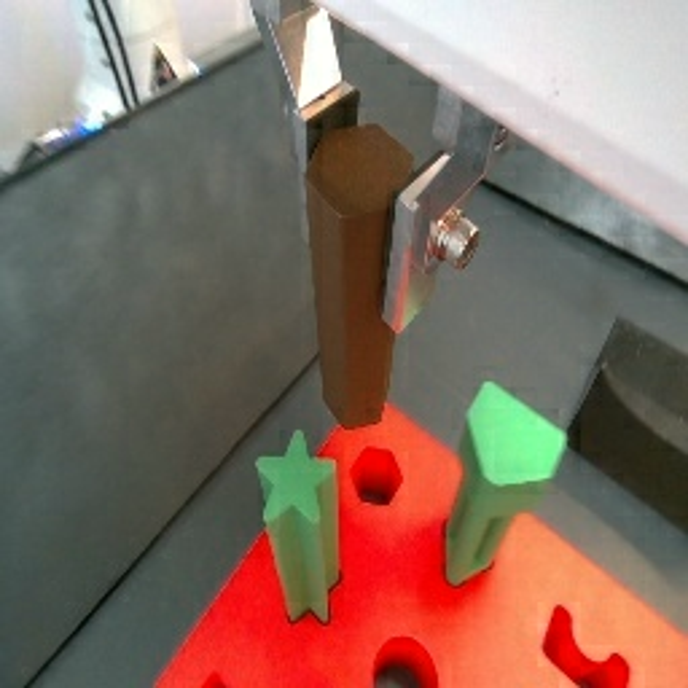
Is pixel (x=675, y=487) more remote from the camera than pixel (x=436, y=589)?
Yes
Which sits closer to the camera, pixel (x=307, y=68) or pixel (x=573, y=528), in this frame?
Pixel (x=307, y=68)
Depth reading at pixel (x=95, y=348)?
11.8 inches
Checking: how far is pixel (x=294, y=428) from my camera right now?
14.6 inches
